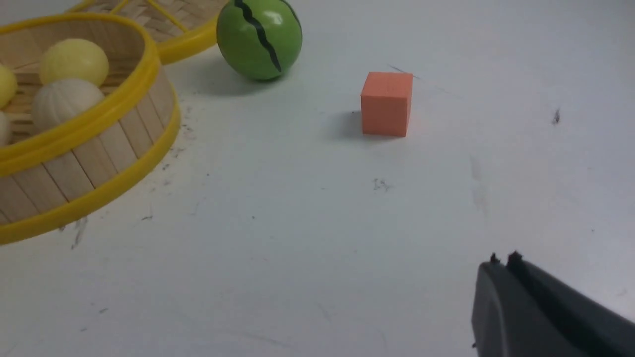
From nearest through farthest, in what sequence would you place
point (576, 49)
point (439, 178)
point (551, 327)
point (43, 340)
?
1. point (551, 327)
2. point (43, 340)
3. point (439, 178)
4. point (576, 49)

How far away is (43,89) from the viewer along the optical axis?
333mm

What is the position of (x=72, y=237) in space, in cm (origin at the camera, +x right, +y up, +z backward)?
(-17.4, -3.5, -31.0)

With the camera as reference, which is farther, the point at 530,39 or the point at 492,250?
the point at 530,39

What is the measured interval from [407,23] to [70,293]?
40.1cm

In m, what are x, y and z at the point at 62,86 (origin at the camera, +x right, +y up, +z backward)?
(-0.193, 0.073, -0.330)

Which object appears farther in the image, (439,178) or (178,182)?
(178,182)

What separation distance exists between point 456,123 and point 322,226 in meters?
0.143

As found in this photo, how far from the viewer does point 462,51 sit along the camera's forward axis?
16.95 inches

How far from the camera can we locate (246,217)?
306mm

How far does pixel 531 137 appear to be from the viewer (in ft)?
1.093

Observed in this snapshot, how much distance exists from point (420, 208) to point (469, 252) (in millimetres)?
44

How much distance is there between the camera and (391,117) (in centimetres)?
33.9

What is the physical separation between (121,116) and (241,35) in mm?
126

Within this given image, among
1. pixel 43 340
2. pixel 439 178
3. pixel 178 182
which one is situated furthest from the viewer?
pixel 178 182

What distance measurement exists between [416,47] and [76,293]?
0.358 metres

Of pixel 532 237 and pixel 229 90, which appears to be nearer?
pixel 532 237

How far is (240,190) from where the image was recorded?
0.326 meters

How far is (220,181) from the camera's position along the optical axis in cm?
33.5

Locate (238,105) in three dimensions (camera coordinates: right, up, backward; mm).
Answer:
(-79, 73, -404)

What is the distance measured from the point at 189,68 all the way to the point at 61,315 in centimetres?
27.9

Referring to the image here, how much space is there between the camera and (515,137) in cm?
33.6

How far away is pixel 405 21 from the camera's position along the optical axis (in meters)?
0.488
